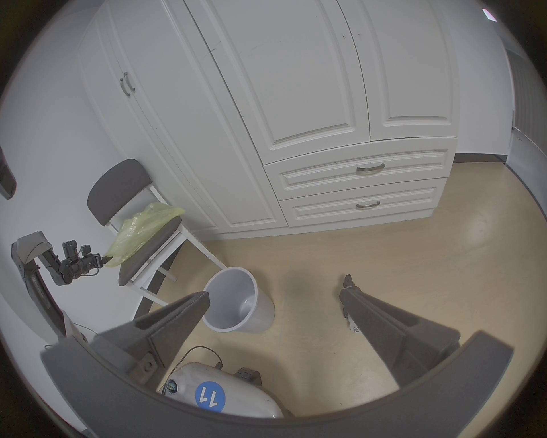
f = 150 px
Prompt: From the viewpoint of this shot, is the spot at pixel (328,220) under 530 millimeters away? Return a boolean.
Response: false

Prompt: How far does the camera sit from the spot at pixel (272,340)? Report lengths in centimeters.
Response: about 48.8 centimeters

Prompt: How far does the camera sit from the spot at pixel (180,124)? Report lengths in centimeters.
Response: about 45.4 centimeters

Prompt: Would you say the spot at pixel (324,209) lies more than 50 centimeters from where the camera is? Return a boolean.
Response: true

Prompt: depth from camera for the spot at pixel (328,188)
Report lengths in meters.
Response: about 0.572 meters

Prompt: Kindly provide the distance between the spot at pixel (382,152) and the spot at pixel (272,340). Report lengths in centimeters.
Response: about 81.7 centimeters

